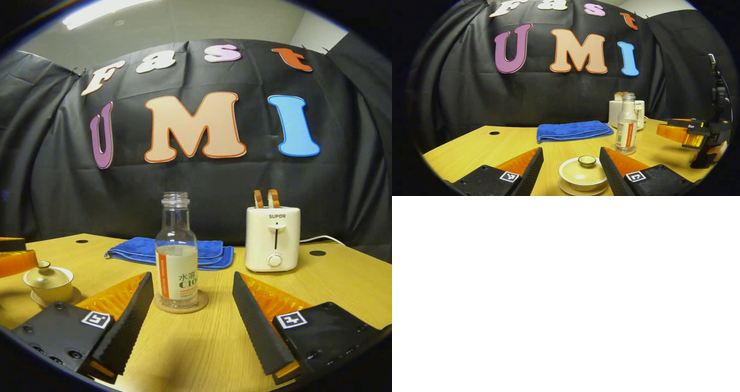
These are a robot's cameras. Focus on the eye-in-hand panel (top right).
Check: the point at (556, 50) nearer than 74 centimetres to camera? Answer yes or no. Yes
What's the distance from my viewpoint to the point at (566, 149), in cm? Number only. 33.2
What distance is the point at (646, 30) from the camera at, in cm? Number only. 68.5
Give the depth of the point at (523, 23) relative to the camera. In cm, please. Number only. 55.4
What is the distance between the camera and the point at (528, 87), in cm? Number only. 58.6
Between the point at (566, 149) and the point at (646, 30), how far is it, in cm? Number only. 125.9
